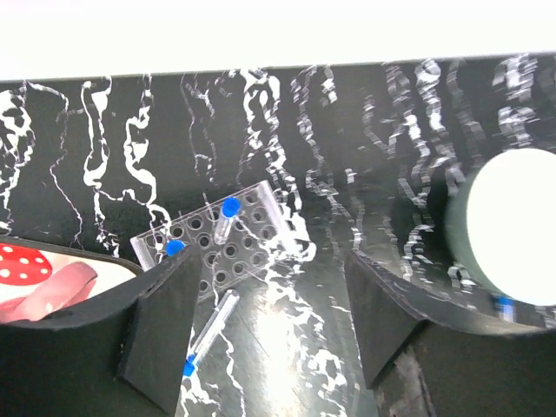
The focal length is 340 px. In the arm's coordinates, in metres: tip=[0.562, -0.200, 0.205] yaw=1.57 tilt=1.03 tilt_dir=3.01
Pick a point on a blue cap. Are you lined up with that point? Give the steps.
Blue cap: at (230, 208)
Spot straight below the gripper: (234, 259)
Error right in the picture ≈ -0.012 m
Error up in the picture ≈ 0.038 m
Picture right, in the arm's axes = (cos(yaw), sin(yaw)) = (cos(1.57), sin(1.57)) = (0.001, 1.000)
Picture up, in the arm's axes = (-sin(yaw), cos(yaw)) = (-1.000, 0.001)
Move = error right × picture right + error up × picture up = -0.012 × (0.001, 1.000) + 0.038 × (-1.000, 0.001) = (-0.038, -0.012) m
New position = tip + move = (0.562, -0.200) + (-0.038, -0.012) = (0.524, -0.212) m
Distance to move = √((-0.038)² + (-0.012)²) = 0.040 m
Lined up (within 0.02 m)? 0.040 ≥ 0.02, so no
